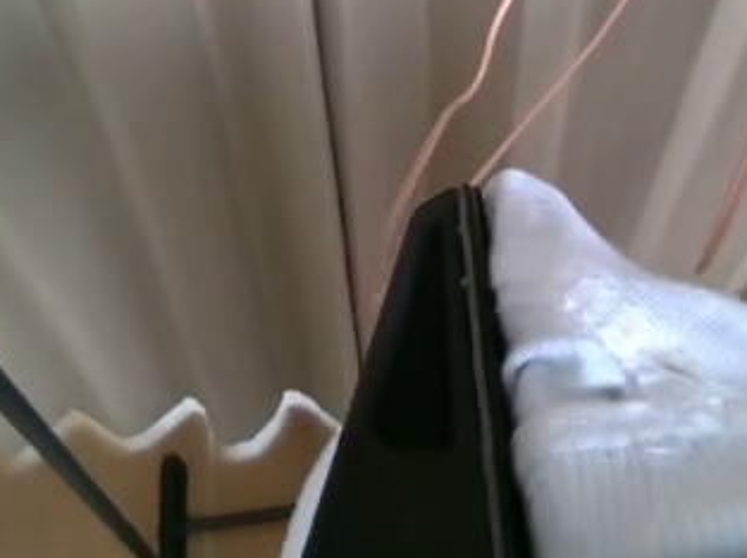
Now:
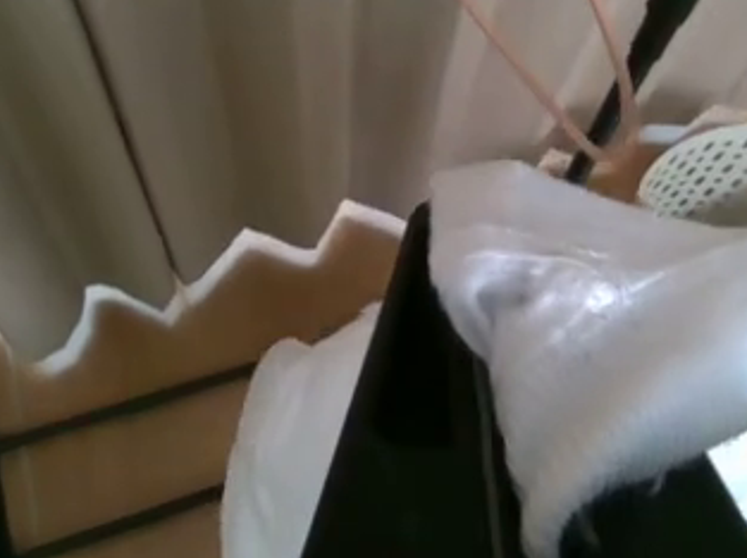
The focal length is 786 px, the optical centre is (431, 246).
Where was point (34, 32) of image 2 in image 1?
[298, 175]
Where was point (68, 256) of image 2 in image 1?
[277, 357]
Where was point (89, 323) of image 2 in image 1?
[280, 424]
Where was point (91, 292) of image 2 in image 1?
[288, 396]
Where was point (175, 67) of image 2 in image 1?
[399, 211]
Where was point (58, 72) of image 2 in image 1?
[308, 208]
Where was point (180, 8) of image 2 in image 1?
[412, 163]
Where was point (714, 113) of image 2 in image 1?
out of view
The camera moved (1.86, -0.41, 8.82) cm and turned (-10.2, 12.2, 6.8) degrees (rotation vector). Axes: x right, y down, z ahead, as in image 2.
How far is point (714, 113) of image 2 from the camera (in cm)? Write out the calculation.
Same point in image 1: out of view, so can't triangulate
Depth ≈ 149.6 cm
